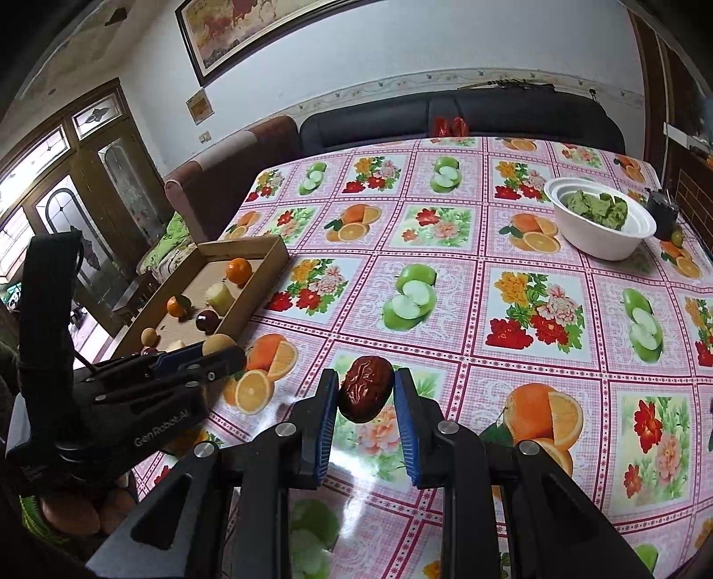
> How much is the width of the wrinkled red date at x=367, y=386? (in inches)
Best guess: 0.8in.
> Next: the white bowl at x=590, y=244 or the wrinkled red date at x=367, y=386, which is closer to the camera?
The wrinkled red date is closer to the camera.
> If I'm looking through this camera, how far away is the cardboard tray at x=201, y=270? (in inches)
I'd say 16.7in.
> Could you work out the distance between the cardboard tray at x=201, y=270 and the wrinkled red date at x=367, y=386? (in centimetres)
It comes to 43.7cm.
